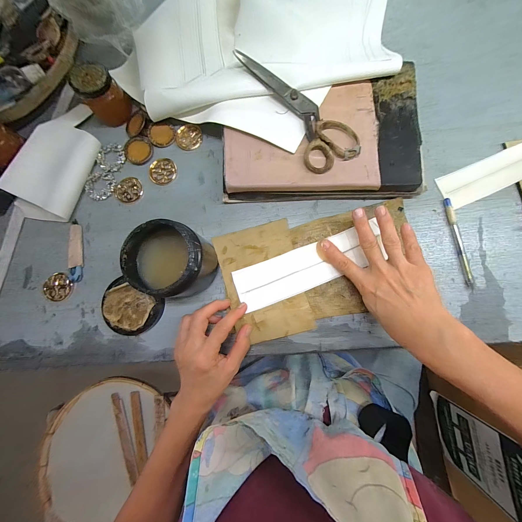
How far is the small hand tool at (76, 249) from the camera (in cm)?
35.4
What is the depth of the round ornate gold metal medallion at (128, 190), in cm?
37.2
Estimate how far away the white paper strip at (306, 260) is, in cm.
33.3
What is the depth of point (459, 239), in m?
0.33
